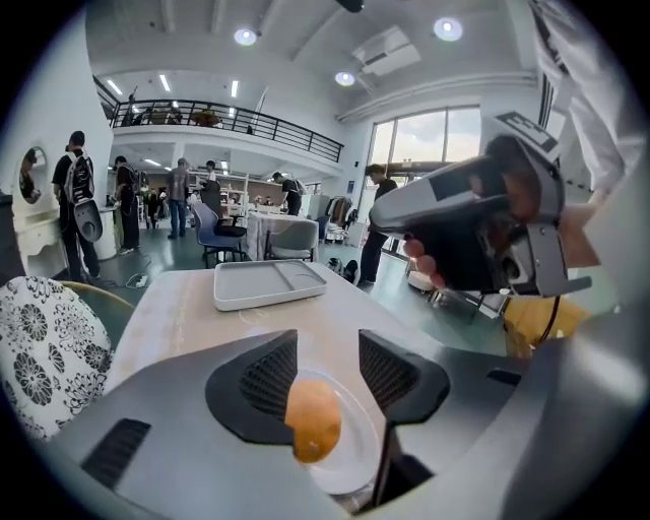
[request] Depth estimate for point (325, 325), please. Reply in plain English.
[reply] Close to 1 foot.
[request] Depth estimate for point (419, 152), please. Reply in plain English.
[reply] Close to 11 feet.
[request] Depth estimate for point (347, 146), please. Reply in plain English.
[reply] Close to 16 feet.
[request] Depth estimate for point (380, 295), please. Reply in plain English.
[reply] Close to 7 feet.
[request] Depth estimate for point (310, 160), please. Reply in plain English.
[reply] Close to 15 feet.
[request] Depth estimate for point (401, 306), please. Reply in plain English.
[reply] Close to 6 feet.
